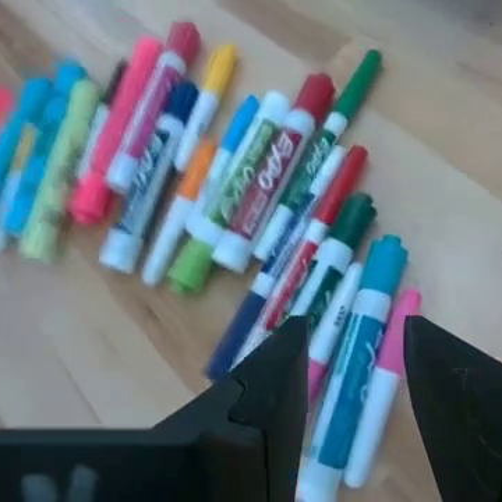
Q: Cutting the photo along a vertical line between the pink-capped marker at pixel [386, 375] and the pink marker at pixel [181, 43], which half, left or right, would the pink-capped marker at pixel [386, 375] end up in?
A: right
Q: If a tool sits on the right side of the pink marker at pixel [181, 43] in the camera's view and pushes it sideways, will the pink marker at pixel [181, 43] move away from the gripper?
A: yes
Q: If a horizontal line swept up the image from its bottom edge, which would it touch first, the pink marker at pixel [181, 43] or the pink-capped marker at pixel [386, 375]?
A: the pink-capped marker
